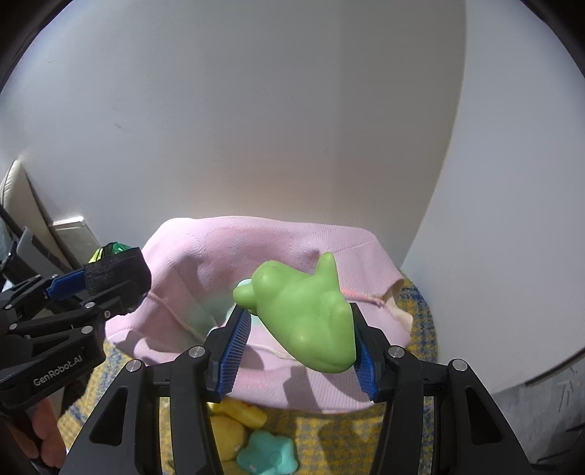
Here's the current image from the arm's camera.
pixel x=288, y=65 distance from pixel x=157, y=285 (m): 0.349
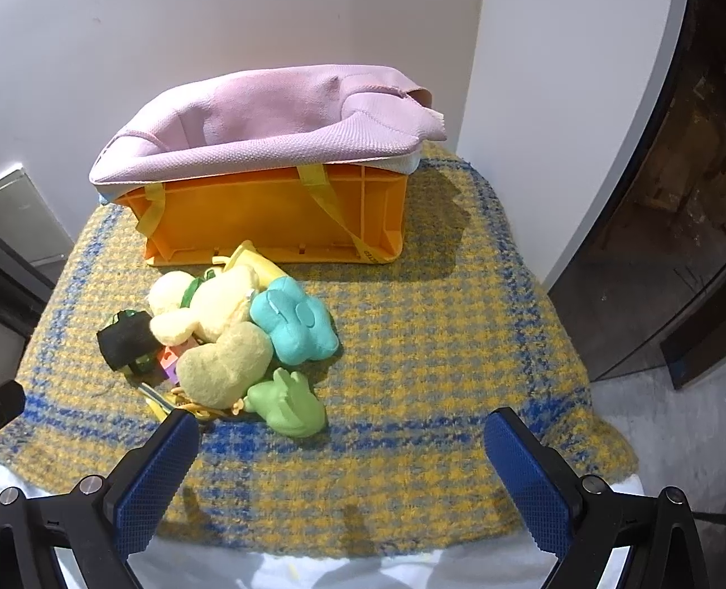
pixel x=386, y=107 distance from pixel x=564, y=375 (m): 0.285
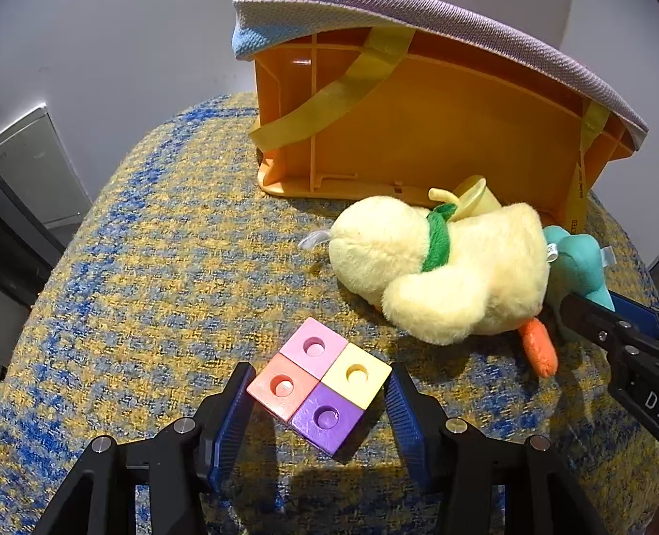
pixel x=350, y=263 distance from pixel x=246, y=112 (m): 0.268
